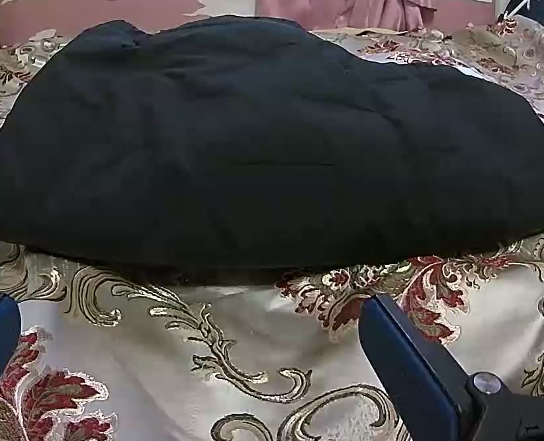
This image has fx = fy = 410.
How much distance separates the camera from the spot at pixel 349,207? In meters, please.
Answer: Roughly 0.269 meters.
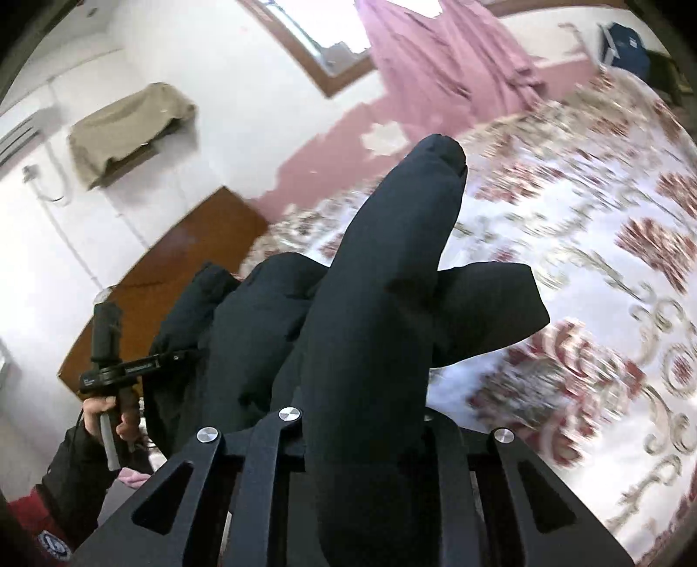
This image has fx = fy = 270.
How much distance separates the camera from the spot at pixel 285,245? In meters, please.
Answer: Roughly 1.272 meters.
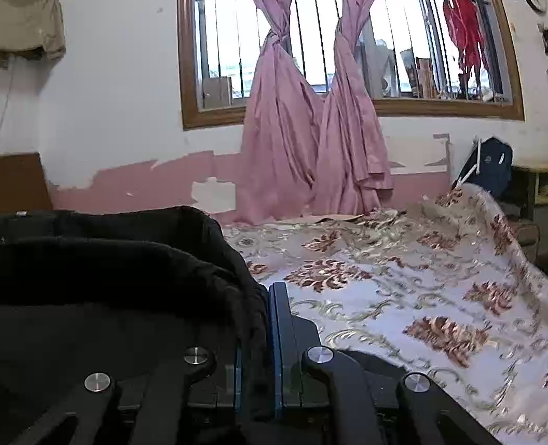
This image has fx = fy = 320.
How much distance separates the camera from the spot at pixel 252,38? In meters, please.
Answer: Roughly 1.313 meters.
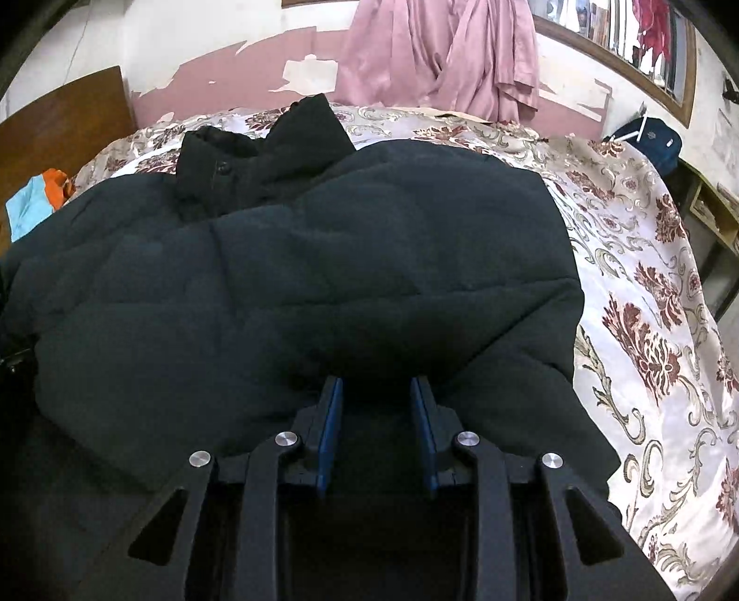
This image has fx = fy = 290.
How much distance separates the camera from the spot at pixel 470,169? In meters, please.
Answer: Roughly 0.159 meters.
